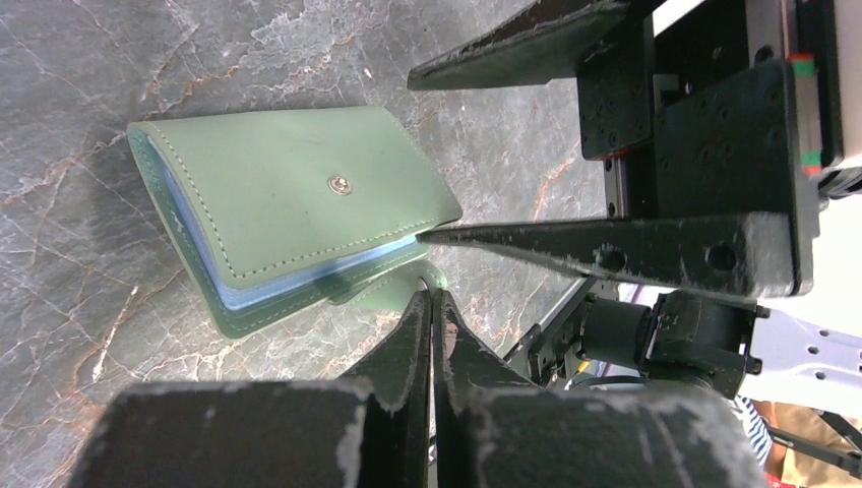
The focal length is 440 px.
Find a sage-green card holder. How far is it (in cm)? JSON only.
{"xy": [297, 193], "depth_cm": 14.8}
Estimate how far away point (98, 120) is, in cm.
14.0
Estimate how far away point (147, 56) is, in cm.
14.9
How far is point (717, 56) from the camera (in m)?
0.143
